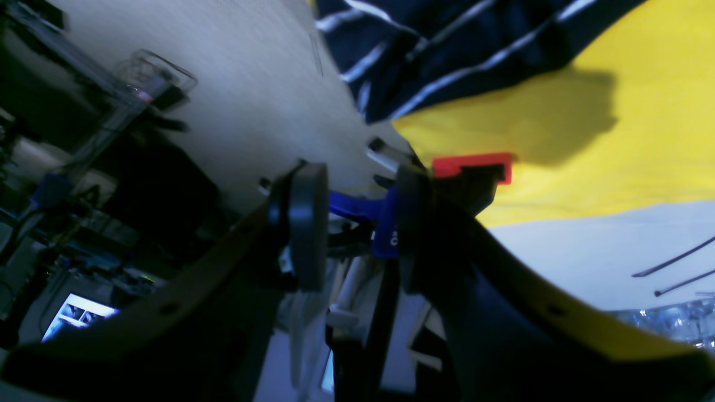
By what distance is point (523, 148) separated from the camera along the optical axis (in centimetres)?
18.7

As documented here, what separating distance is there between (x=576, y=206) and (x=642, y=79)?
10.5 centimetres

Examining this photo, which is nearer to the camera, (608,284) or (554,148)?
(554,148)

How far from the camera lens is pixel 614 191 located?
197 mm

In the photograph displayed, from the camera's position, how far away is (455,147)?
0.200m

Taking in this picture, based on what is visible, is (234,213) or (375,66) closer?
(375,66)

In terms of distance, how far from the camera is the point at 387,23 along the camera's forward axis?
5.55 inches

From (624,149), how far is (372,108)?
0.142 meters

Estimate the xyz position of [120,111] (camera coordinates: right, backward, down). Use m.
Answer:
(-0.958, -1.226, -0.361)

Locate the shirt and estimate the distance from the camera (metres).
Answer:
[447,44], 0.146 metres

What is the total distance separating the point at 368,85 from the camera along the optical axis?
17.1cm

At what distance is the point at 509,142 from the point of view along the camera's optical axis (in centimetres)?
18.6

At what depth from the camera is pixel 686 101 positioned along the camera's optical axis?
0.136 meters

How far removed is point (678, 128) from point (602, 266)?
0.607ft

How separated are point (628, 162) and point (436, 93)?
0.119 meters

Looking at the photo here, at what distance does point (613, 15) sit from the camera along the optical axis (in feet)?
0.386

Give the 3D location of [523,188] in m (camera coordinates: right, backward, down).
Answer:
(0.117, -0.217, -0.009)

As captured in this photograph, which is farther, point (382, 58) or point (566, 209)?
point (566, 209)
